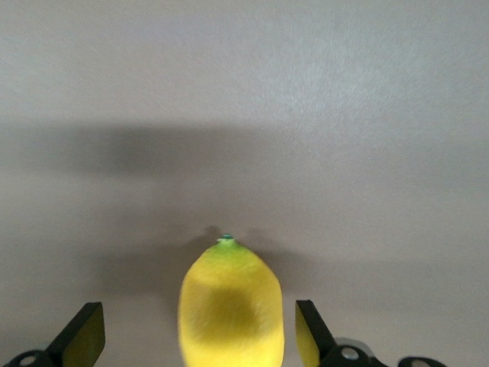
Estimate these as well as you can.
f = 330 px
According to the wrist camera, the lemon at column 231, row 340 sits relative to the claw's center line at 1.3 cm down.
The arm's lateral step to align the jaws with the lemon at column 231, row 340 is 1.6 cm right.
